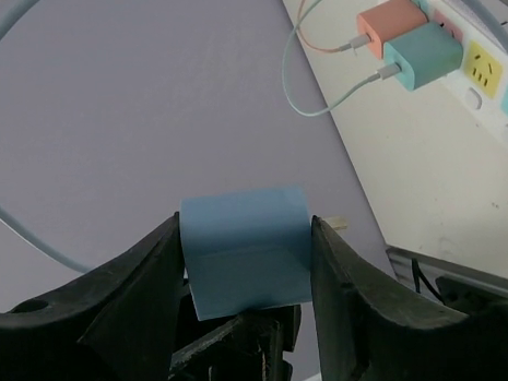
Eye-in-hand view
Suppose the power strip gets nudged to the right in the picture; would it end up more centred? No.
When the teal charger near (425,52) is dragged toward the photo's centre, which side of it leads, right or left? Left.
